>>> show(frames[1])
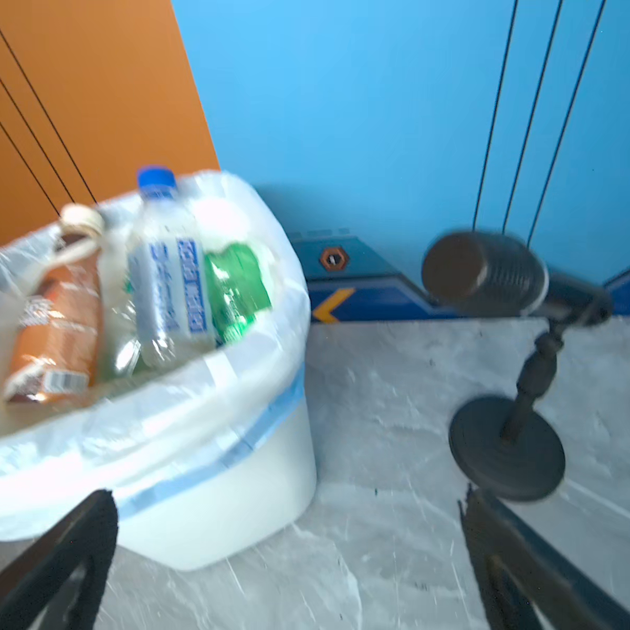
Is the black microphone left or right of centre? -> right
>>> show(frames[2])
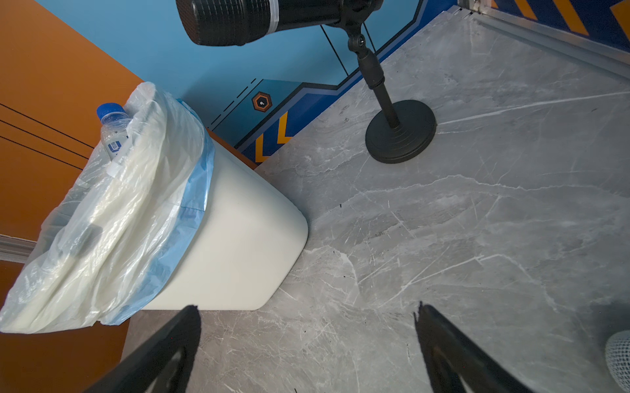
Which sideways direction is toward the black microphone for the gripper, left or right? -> left
